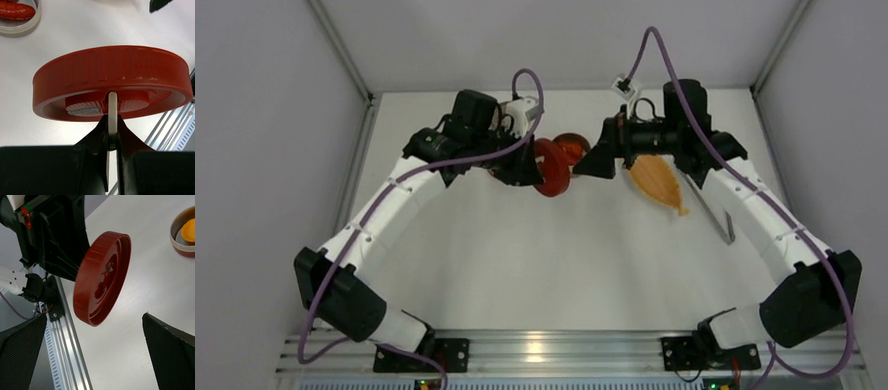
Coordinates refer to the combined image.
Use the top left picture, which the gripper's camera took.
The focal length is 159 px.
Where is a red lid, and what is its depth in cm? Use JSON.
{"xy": [113, 77], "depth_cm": 8.2}
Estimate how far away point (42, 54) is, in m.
0.34
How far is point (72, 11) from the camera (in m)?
0.36
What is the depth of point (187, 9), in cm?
49.7
